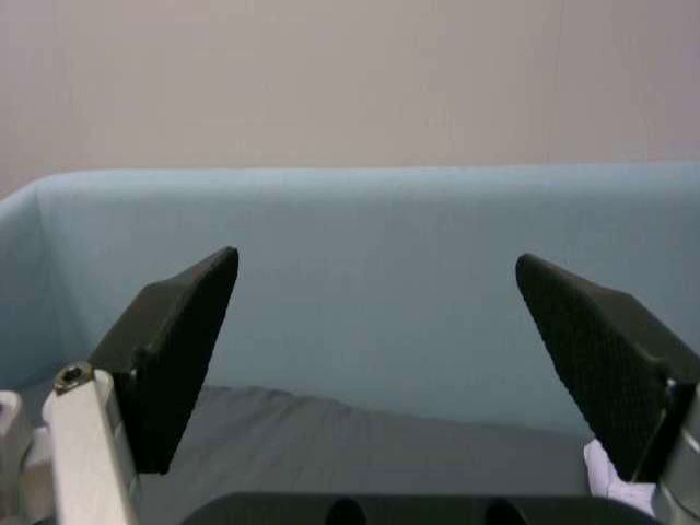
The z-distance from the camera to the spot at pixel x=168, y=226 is 81.2 cm.
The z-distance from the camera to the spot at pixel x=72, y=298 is 91.1 cm.
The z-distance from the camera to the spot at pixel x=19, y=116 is 94.0 cm.
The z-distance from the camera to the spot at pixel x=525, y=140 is 67.0 cm.
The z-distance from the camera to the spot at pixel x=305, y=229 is 73.2 cm.
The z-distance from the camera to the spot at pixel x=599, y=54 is 61.9 cm.
